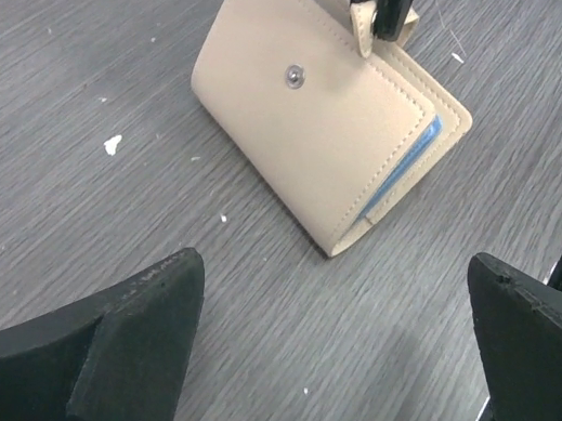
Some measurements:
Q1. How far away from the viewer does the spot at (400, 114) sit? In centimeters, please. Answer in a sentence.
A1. In this image, the depth of the spot at (400, 114) is roughly 15.3 cm.

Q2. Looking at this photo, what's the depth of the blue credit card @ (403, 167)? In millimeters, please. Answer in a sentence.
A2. From where the picture was taken, the blue credit card @ (403, 167) is about 164 mm away.

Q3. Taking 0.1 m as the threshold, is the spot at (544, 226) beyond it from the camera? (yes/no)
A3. yes

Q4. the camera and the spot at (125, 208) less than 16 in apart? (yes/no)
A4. yes

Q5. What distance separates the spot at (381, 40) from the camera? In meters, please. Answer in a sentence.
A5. The spot at (381, 40) appears at a camera distance of 0.154 m.

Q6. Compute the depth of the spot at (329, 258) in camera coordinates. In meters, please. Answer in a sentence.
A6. Looking through the camera, the spot at (329, 258) is about 0.194 m away.

